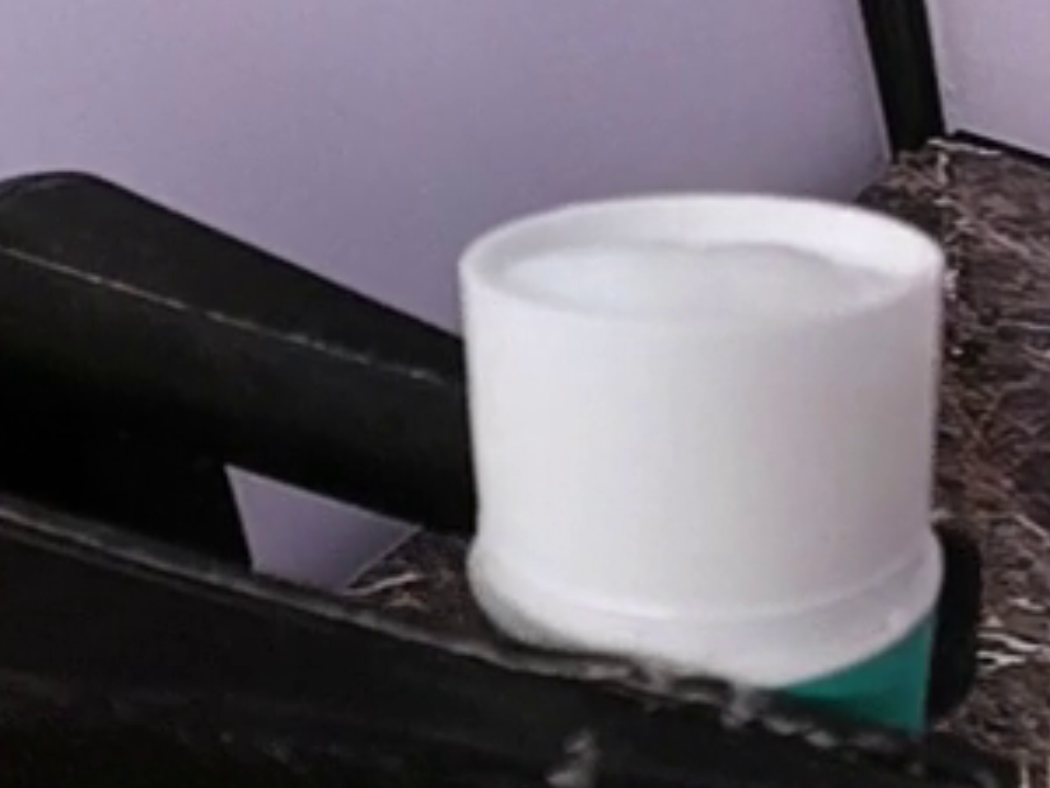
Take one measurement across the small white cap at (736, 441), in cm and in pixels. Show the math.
Actual size ≈ 2.1 cm
Opposite edges: (474, 441), (932, 441)
Apparent size = 932 − 474 = 458 px
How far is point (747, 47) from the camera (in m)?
0.669
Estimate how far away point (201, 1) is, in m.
0.455
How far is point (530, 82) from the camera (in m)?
0.581
